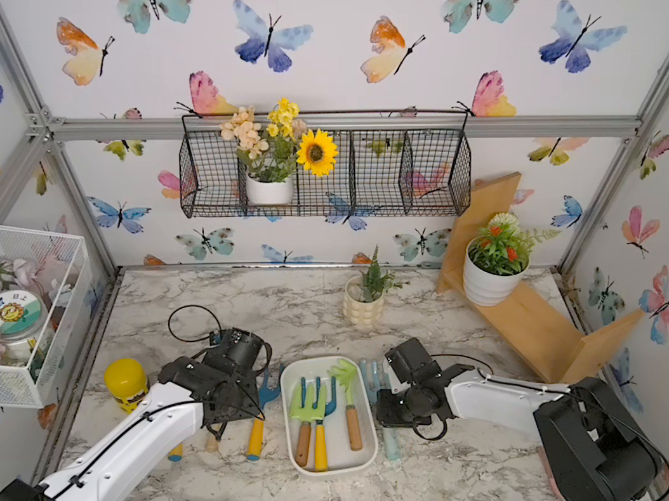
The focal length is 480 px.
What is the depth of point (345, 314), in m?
1.126
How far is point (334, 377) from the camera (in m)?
1.004
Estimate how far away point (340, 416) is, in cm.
96.6
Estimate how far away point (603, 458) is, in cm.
50.5
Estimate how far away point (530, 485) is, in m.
0.885
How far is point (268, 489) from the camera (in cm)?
88.0
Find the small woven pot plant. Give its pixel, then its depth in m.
(364, 295), 1.044 m
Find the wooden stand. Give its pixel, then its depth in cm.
(535, 326), 103.3 cm
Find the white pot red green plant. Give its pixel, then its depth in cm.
(494, 266), 96.7 cm
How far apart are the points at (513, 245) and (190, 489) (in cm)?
77.3
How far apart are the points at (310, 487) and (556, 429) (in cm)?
50.5
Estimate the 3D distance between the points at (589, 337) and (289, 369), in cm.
55.2
